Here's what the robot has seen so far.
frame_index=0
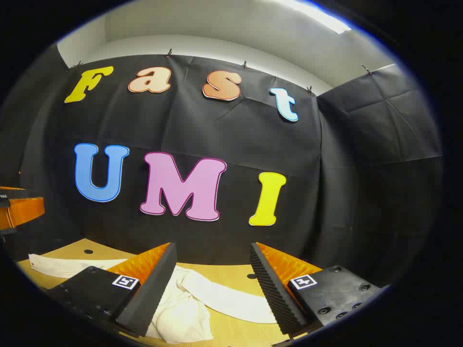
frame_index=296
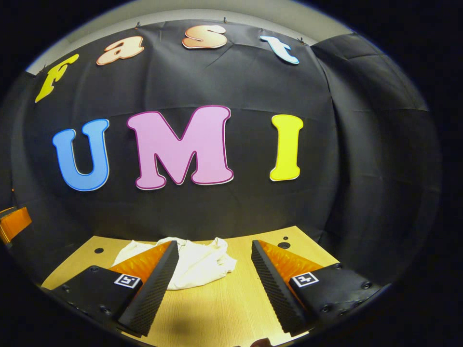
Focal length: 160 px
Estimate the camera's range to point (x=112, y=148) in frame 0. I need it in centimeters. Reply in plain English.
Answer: That's 53.4 centimeters.
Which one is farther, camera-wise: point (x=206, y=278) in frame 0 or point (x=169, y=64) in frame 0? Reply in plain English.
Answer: Point (x=169, y=64) in frame 0.
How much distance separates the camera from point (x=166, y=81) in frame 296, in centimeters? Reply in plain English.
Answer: Close to 42.3 centimeters.
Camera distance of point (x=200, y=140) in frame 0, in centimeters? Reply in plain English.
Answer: Approximately 65.6 centimeters.
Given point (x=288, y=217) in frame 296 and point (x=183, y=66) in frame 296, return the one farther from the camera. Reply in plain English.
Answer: point (x=288, y=217) in frame 296
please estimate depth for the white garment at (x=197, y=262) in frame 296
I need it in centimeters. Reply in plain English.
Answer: Close to 46.8 centimeters.
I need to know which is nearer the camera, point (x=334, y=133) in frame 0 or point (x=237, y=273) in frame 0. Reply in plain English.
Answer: Going with point (x=237, y=273) in frame 0.
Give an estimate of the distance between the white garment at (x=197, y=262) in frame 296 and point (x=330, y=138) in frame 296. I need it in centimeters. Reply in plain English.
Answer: The distance is about 87.4 centimeters.
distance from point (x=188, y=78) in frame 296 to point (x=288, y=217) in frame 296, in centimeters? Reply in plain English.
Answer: 81.2 centimeters
